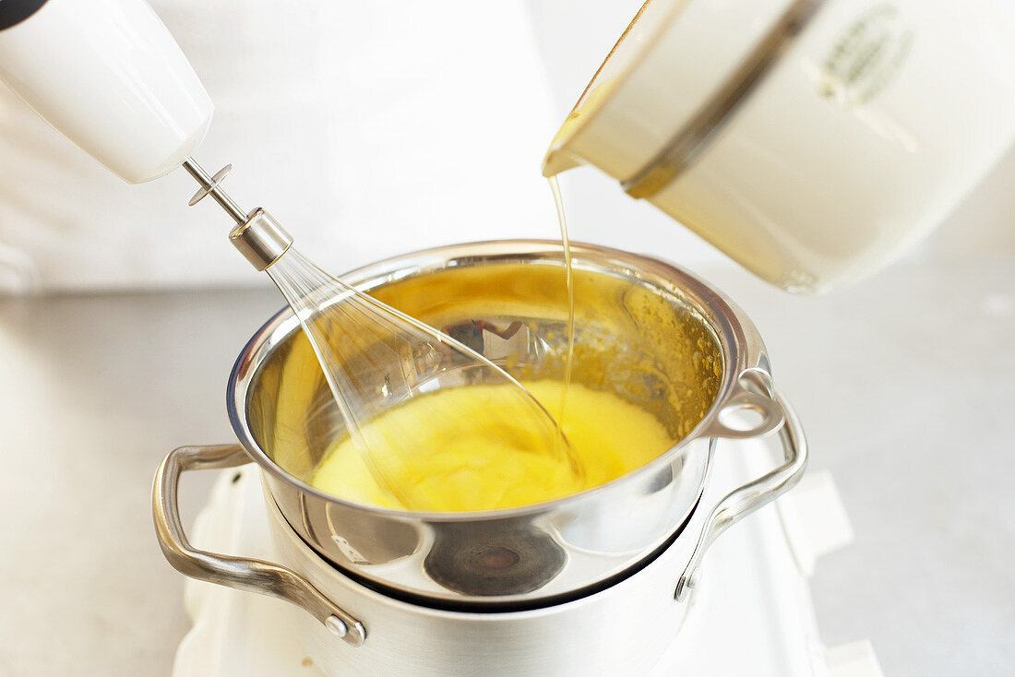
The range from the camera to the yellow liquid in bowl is 50.5 centimetres.
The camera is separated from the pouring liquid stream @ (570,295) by 51.9 centimetres.
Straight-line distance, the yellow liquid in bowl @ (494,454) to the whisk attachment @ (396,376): 6.8 centimetres.
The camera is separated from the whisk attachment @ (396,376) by 54.2 centimetres.
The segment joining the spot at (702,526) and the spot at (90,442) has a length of 41.7 centimetres.
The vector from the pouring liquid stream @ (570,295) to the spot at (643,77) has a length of 19.7 centimetres.
